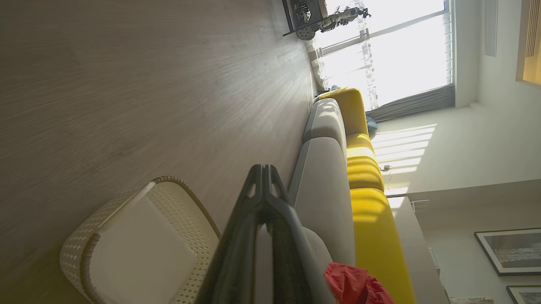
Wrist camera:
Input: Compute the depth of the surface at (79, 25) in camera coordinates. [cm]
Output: 43 centimetres
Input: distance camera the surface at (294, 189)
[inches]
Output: 51 inches
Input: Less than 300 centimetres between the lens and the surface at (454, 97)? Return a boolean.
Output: false
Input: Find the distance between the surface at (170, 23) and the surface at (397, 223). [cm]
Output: 228 centimetres
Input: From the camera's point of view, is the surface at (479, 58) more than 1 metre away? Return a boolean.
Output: true
